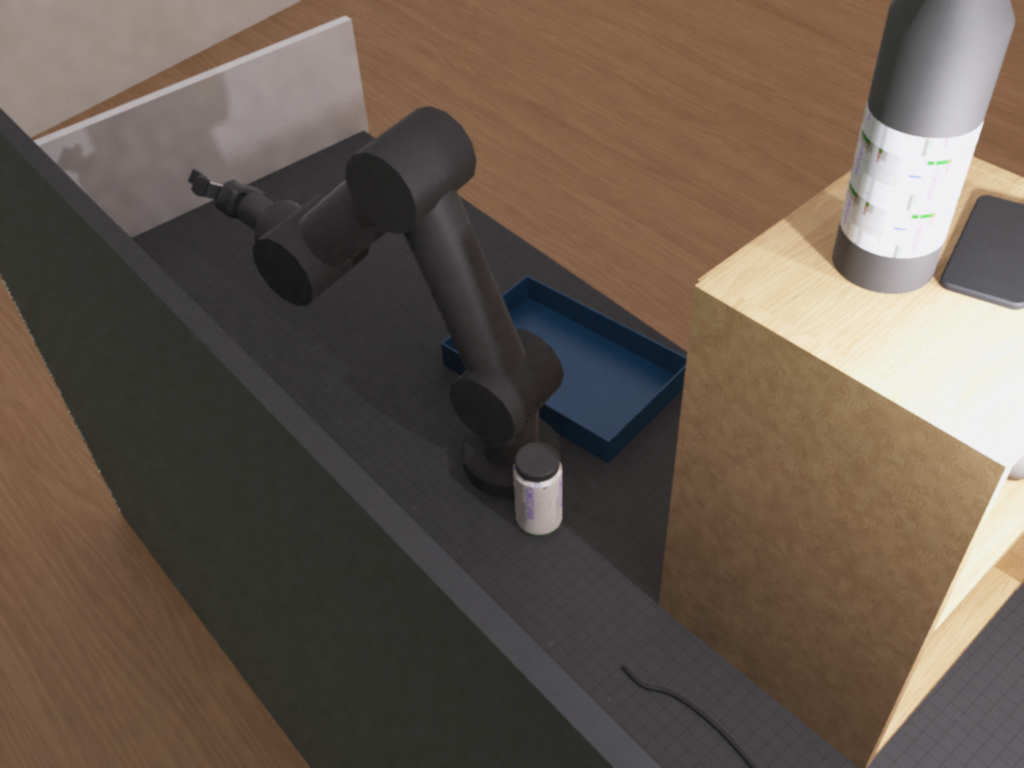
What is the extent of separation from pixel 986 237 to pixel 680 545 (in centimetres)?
45.7

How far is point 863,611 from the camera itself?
979mm

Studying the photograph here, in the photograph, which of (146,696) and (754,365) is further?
(146,696)

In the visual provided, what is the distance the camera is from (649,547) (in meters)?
1.344

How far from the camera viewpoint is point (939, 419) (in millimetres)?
795

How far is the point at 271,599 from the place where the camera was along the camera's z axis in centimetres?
122.7

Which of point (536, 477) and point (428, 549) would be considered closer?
point (428, 549)

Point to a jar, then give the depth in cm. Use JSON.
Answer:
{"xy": [538, 489], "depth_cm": 128.8}

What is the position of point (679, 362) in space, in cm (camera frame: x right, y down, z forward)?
(24.7, -3.2, 153.3)

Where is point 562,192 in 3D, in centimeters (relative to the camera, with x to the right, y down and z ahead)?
(14.4, -54.6, 296.4)

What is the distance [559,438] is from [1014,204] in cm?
69.6

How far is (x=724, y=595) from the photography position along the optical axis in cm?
115.3

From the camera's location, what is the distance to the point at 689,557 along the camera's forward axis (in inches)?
45.95

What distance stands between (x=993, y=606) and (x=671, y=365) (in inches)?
21.35

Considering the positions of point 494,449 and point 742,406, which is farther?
point 494,449

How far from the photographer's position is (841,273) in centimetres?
91.6

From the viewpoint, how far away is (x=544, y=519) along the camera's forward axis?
133.3cm

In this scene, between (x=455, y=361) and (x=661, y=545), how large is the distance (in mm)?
429
